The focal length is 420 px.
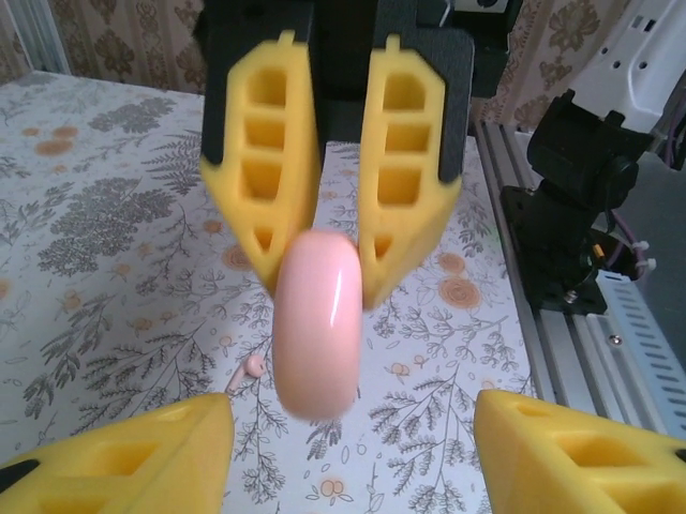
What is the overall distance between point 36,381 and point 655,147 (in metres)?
0.839

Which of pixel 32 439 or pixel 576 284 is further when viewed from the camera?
pixel 576 284

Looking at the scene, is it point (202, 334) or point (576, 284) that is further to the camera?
point (576, 284)

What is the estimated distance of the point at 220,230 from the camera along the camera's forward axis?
1.362 ft

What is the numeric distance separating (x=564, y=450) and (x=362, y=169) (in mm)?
72

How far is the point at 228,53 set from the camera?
0.107 m

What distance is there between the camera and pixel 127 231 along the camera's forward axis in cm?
40.0

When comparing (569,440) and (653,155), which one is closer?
(569,440)

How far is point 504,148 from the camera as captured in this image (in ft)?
2.037

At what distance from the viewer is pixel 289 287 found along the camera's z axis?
0.092 metres

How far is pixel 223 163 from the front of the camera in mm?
105

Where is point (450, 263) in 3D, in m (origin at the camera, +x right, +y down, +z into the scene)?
(0.103, 0.006, 0.414)

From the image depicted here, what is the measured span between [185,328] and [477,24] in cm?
28.8

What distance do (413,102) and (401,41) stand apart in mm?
15

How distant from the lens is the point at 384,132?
103 mm

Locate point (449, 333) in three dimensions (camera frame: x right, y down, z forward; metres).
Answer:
(0.086, 0.063, 0.348)

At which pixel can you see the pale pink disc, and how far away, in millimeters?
[316, 332], 87 millimeters

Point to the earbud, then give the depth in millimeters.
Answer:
[250, 368], 294 millimeters

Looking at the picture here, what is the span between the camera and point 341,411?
9.7cm
